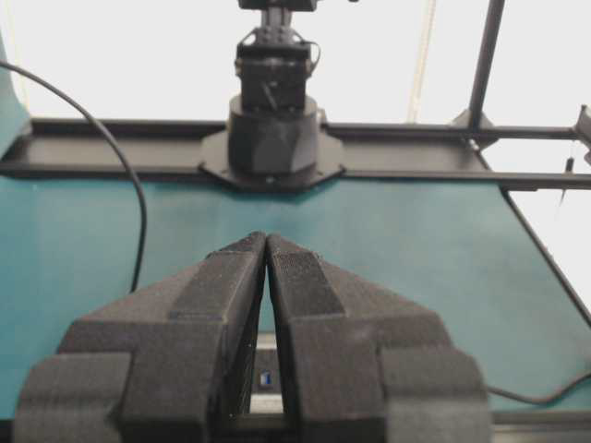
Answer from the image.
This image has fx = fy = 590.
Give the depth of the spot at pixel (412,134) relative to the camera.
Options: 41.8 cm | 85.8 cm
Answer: 85.8 cm
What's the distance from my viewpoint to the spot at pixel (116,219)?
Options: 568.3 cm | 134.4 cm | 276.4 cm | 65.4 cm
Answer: 65.4 cm
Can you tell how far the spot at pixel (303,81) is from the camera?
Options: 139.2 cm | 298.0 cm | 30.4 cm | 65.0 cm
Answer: 65.0 cm
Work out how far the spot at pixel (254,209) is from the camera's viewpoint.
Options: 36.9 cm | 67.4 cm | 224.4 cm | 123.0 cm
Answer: 67.4 cm
